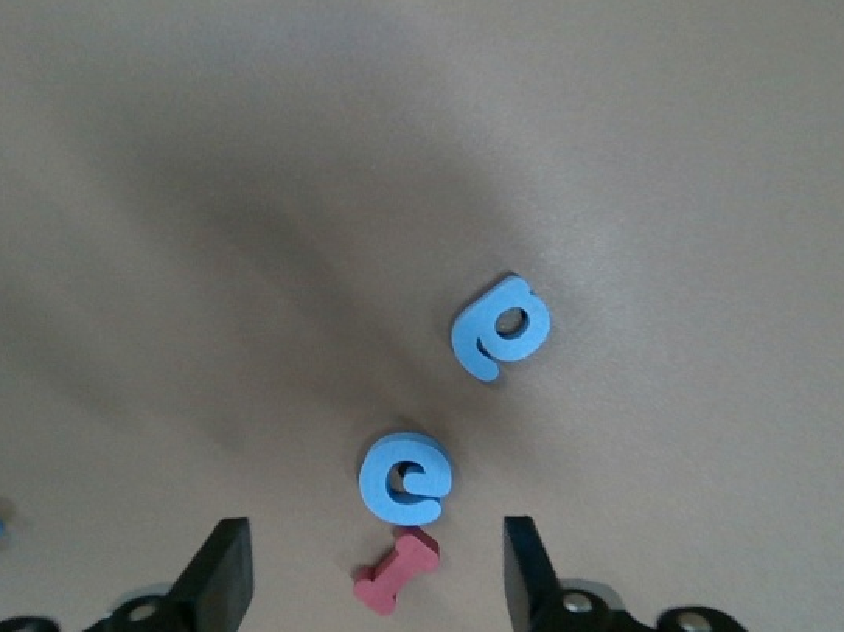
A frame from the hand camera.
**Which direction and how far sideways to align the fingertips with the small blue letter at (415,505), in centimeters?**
1.1 centimeters right.

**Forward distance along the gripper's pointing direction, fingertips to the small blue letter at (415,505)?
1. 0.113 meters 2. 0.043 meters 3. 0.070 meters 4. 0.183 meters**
2

